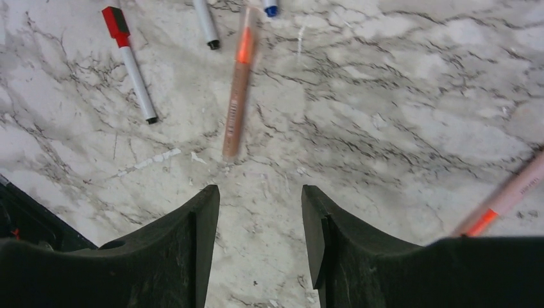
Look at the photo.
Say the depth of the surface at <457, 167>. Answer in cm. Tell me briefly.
From the viewpoint of this photo, the surface at <457, 167> is 18.4cm away.
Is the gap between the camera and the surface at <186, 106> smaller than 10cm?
nope
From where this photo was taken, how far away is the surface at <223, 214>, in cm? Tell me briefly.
The surface at <223, 214> appears at a camera distance of 25.8cm.
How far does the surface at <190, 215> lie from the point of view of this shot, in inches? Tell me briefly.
Looking through the camera, the surface at <190, 215> is about 3.9in away.
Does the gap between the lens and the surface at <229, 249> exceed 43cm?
nope
